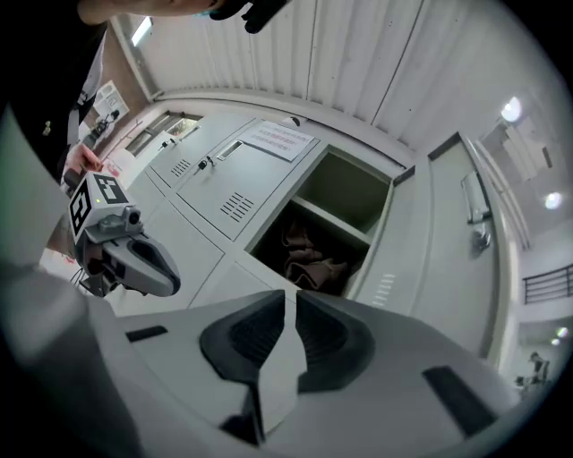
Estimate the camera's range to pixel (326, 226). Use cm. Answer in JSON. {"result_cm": 39.7}
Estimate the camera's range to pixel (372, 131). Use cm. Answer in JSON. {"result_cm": 98.1}
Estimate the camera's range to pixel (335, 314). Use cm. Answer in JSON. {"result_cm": 7.6}
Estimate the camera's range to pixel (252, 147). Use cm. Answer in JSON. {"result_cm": 39.2}
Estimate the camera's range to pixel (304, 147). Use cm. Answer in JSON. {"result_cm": 38.9}
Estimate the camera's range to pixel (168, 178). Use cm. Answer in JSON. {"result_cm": 35.8}
